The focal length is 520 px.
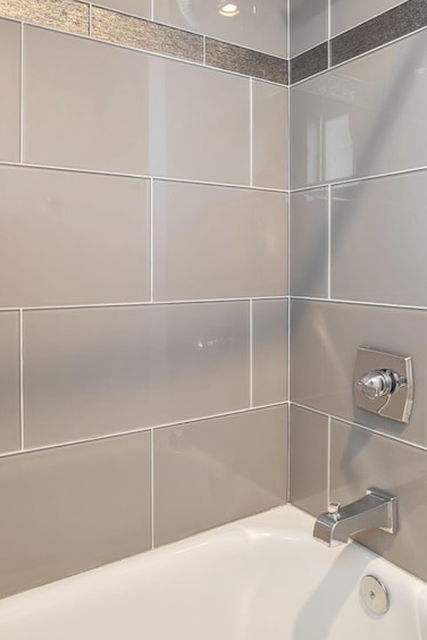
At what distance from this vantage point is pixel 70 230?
1067 millimetres

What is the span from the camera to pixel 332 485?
134cm

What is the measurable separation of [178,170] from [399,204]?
50cm

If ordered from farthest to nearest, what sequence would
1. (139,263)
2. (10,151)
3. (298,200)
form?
1. (298,200)
2. (139,263)
3. (10,151)

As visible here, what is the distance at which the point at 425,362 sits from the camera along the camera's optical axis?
1.09m

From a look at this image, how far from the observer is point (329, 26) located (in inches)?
48.9

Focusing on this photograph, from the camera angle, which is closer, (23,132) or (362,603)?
(23,132)

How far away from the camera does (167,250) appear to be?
3.93ft

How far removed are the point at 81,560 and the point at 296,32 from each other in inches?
54.9

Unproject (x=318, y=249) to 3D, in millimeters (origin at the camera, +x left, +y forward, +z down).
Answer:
(-268, 1326, -185)

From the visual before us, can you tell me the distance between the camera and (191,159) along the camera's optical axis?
3.97 feet

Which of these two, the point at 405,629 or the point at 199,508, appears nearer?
the point at 405,629

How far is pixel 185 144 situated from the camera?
1198 millimetres

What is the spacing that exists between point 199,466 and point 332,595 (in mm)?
410

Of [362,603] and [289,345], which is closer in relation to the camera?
[362,603]

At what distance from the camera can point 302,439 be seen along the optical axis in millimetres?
1429

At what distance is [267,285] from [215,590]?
745 millimetres

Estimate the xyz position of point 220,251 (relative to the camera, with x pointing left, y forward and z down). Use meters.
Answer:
(-0.02, 1.28, -0.17)

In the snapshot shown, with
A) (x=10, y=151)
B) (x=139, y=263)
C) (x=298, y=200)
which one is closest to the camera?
(x=10, y=151)

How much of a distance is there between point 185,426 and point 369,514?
1.46 ft

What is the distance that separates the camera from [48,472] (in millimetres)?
1098

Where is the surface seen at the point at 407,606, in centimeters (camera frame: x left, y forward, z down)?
(-39, 111, 57)

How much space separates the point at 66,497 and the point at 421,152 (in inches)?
40.8
